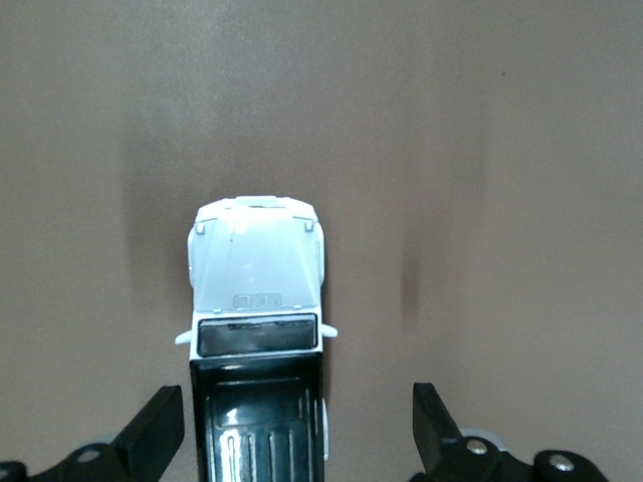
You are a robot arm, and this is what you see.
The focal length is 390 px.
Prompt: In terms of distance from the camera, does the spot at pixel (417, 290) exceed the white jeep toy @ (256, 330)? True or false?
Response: true

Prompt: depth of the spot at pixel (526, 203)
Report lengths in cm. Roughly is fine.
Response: The spot at pixel (526, 203) sits about 19 cm away.

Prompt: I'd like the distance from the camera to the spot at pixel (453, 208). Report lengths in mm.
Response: Roughly 182 mm from the viewpoint.

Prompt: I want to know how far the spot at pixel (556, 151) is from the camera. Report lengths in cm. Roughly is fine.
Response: Looks like 19 cm.

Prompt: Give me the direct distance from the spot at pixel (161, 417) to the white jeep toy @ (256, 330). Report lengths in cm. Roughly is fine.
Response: Roughly 4 cm.

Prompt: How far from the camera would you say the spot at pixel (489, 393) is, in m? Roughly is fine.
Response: 0.20 m.

